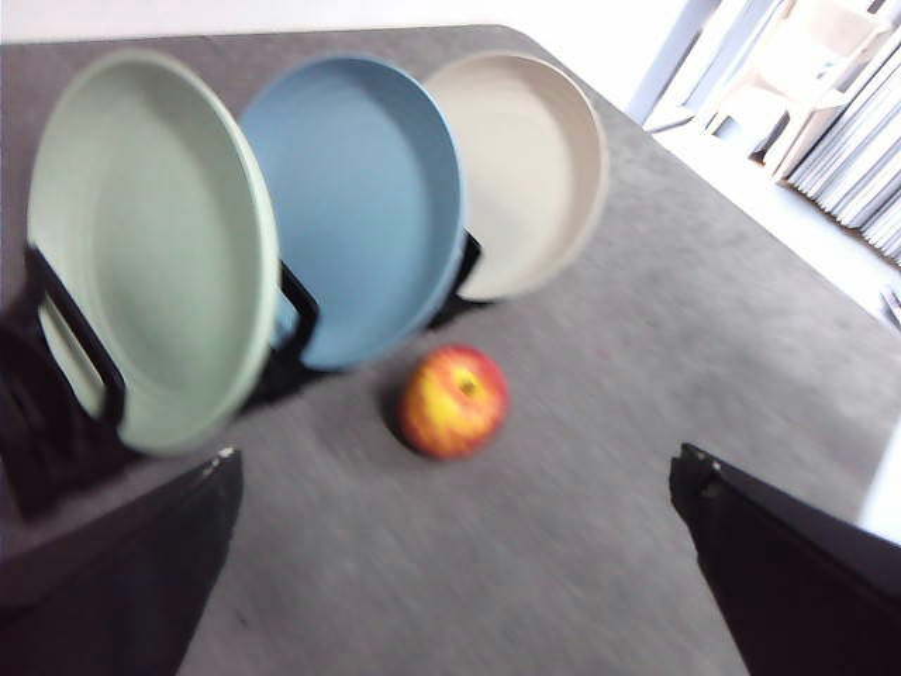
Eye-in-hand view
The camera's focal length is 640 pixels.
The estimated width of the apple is 0.068 meters.
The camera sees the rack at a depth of 0.357 meters.
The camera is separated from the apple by 0.410 meters.
